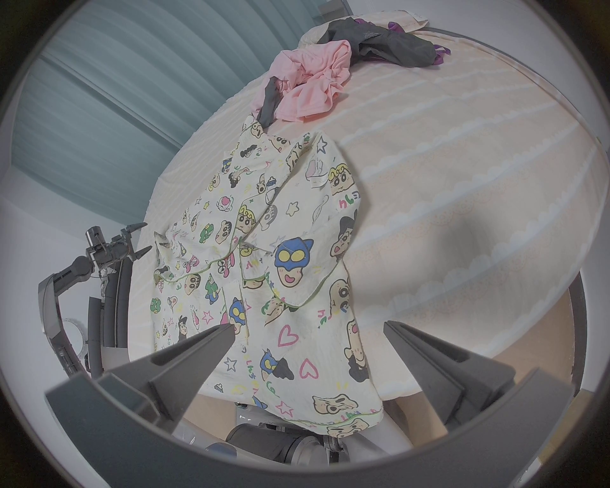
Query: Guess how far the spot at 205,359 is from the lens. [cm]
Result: 6.0 cm
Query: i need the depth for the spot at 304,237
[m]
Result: 0.152 m
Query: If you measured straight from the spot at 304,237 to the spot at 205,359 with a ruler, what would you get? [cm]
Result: 12.0 cm
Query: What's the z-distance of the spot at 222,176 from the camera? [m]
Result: 0.345 m
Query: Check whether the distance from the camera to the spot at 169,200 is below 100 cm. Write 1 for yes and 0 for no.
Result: 1
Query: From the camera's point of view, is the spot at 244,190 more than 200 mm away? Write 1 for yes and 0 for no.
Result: 1
